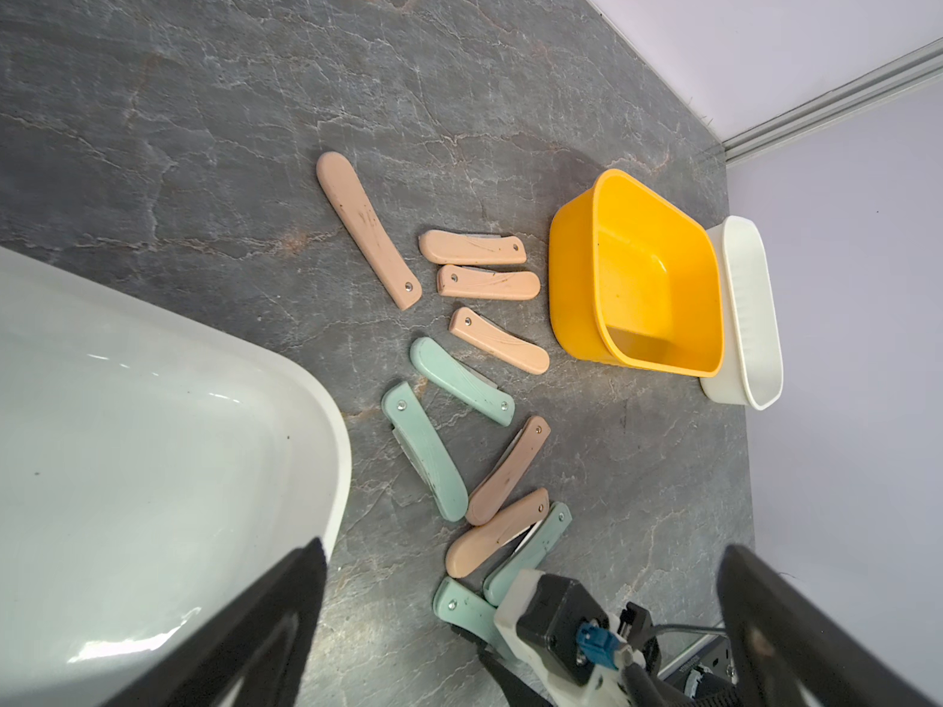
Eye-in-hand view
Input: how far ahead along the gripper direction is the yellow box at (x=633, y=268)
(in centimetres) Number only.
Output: 40.2
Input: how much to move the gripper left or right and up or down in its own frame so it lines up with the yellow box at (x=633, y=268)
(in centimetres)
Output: right by 14.8; down by 5.5
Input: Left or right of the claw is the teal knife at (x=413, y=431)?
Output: left
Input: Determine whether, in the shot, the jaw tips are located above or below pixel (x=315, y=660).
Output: above
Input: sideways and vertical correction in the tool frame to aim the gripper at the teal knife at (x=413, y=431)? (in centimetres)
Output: left by 6.2; down by 8.0
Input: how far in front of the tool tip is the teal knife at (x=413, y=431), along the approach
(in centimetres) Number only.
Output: 14.9
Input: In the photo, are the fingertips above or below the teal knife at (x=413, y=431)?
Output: below
